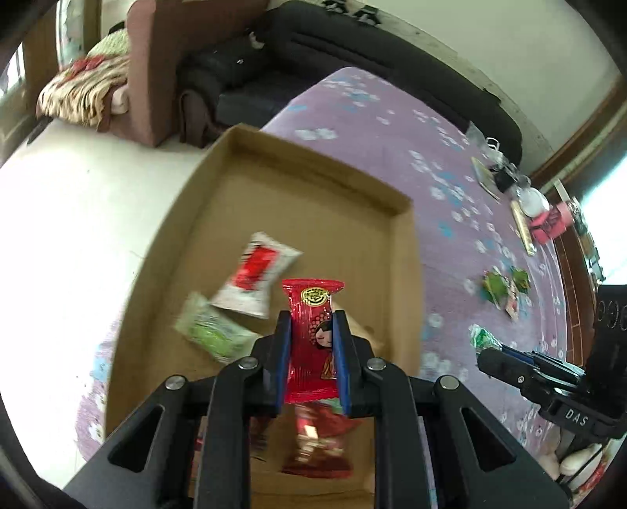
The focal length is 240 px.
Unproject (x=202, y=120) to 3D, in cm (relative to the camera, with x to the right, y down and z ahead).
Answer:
(-55.0, -69.7, 98.1)

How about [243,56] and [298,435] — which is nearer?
[298,435]

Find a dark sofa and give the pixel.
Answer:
(353, 51)

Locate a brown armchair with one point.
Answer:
[149,71]

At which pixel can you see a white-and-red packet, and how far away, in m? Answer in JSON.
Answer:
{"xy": [255, 278], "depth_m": 0.156}

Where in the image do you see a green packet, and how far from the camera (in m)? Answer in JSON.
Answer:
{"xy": [212, 337], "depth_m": 0.132}

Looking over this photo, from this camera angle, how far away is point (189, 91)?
2.772ft

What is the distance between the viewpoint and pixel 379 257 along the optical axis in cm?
23.2

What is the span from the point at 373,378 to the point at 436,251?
247 millimetres

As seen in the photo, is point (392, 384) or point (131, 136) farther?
point (131, 136)

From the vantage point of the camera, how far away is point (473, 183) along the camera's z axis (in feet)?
1.33

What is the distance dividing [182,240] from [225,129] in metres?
1.09

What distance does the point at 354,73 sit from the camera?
45.0 cm

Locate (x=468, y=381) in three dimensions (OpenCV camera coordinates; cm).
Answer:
(18.4, 14.4, 21.1)

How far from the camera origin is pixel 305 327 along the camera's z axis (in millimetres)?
117

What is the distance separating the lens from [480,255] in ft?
1.01

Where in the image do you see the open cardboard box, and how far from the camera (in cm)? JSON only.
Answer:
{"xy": [404, 251], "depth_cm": 22.7}

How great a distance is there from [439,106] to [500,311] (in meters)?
1.29

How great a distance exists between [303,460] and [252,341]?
0.291ft

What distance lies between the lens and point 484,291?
0.910 feet

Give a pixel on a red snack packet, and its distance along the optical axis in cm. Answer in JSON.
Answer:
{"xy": [312, 313], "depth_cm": 11.9}

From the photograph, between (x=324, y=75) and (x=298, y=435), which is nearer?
(x=298, y=435)

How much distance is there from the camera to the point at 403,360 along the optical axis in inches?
6.95
